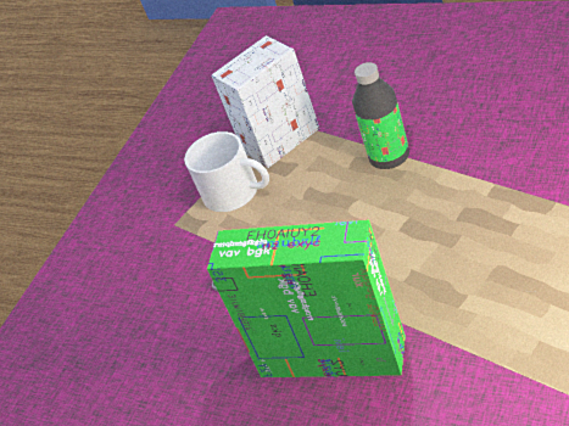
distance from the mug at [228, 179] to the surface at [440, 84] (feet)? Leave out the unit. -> 1.2
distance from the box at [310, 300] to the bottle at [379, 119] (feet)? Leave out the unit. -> 1.2
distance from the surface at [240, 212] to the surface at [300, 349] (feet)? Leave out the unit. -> 1.1
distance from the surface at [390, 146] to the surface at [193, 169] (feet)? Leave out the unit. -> 0.9
